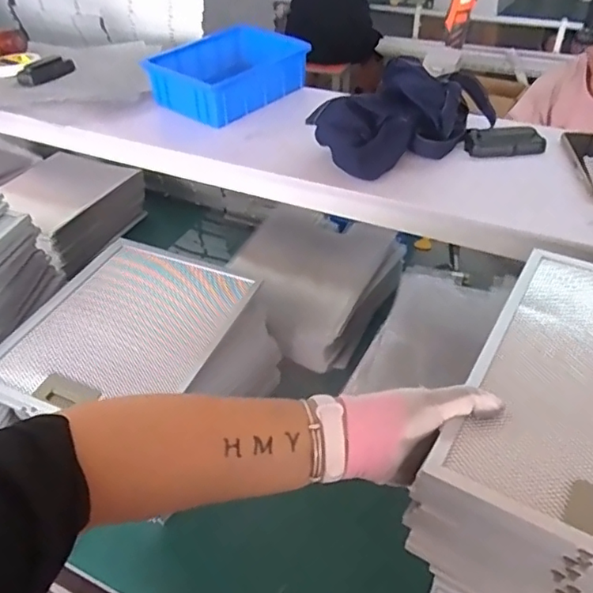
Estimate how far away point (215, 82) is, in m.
0.909
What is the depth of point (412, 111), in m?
0.734
